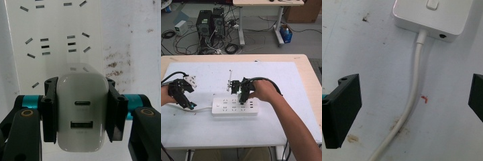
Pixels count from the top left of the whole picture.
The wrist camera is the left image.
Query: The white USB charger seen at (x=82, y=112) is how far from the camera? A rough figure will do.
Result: 3in
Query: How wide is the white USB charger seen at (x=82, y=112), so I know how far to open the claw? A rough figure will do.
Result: 1in
